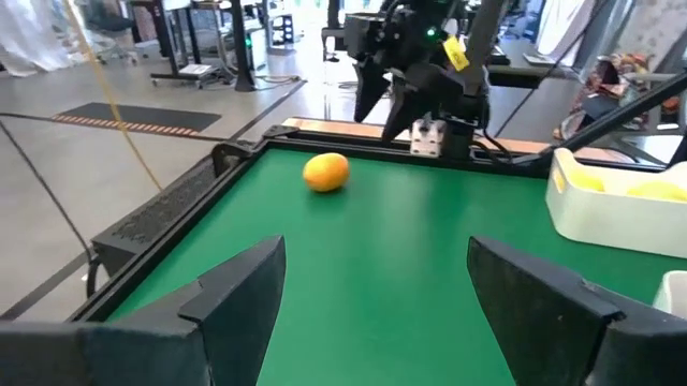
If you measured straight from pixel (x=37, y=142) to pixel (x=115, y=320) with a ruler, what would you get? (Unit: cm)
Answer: 323.0
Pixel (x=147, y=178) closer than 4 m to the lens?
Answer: Yep
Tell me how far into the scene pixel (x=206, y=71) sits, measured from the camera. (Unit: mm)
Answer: 3983
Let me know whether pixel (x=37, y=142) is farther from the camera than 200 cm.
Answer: Yep
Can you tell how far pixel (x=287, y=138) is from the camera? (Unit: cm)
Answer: 70.4
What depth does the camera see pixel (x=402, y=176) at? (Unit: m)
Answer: 0.612
